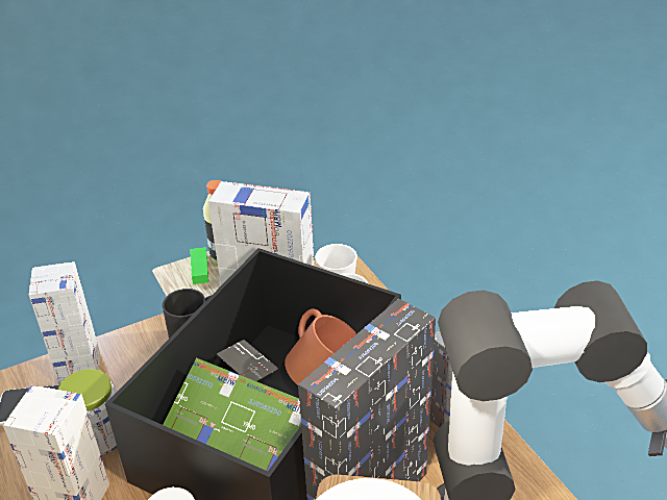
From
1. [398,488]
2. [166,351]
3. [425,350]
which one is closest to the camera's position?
[398,488]

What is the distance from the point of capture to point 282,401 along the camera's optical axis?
1.203 meters

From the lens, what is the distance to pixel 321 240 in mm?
2936

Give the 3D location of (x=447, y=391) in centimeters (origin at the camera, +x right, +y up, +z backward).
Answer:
(16.8, -20.8, -124.9)

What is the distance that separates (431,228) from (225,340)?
5.524 ft

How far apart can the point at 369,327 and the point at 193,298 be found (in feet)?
1.666

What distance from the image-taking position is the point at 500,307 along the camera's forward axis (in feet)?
3.138

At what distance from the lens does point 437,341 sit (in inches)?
47.94

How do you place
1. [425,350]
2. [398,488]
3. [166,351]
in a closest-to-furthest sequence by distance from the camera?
[398,488], [425,350], [166,351]

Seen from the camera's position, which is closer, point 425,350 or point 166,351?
point 425,350

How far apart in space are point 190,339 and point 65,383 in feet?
0.626

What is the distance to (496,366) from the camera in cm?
91.7

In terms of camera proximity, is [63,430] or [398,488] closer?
[398,488]

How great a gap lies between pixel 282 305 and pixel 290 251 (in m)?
0.101

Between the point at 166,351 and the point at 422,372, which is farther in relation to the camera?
the point at 166,351

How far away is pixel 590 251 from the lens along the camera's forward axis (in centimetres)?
284.1

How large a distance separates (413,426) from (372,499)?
217 millimetres

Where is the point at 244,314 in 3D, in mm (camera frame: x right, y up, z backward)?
(-147, -106, -1414)

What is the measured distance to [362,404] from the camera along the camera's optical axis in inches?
38.94

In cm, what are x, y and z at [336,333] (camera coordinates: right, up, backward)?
(0.4, -13.3, -134.6)

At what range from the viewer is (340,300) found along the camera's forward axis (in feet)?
4.495

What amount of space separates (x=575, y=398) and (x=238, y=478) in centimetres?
148.4

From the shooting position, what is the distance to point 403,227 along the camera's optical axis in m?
2.978
